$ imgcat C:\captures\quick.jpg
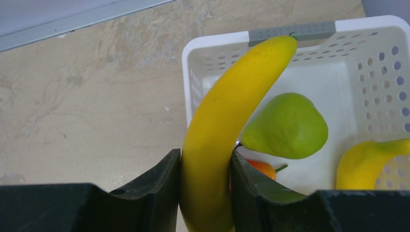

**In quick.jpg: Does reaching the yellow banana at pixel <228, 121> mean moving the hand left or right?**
right

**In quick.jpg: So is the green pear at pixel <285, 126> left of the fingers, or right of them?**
right

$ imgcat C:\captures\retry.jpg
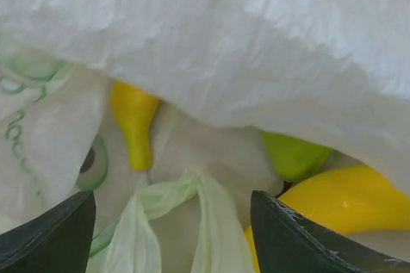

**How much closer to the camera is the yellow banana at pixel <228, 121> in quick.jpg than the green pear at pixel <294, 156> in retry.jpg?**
10.2 cm

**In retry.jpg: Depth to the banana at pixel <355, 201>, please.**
~18.9 cm

